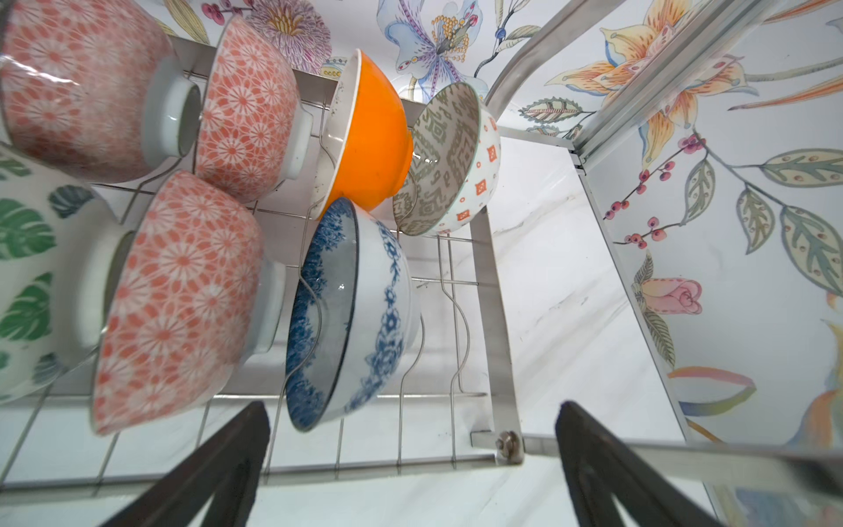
Before grasping the orange bowl at (367, 139), what lateral and vertical alignment move is needed?
a. 2.8 cm to the left; 6.6 cm down
b. 2.8 cm to the right; 6.6 cm up
c. 2.8 cm to the right; 6.6 cm down
d. 2.8 cm to the left; 6.6 cm up
d
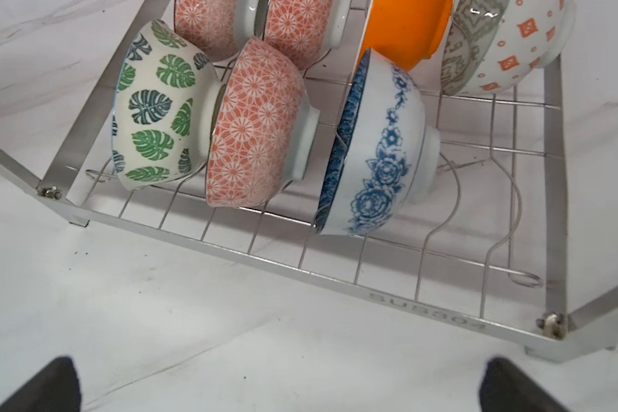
Before grasping the orange bowl at (411, 7), what lateral and vertical alignment move is needed?
a. 8.7 cm to the right; 4.5 cm up
b. 8.7 cm to the left; 4.5 cm up
c. 8.7 cm to the left; 4.5 cm down
d. 8.7 cm to the right; 4.5 cm down
a
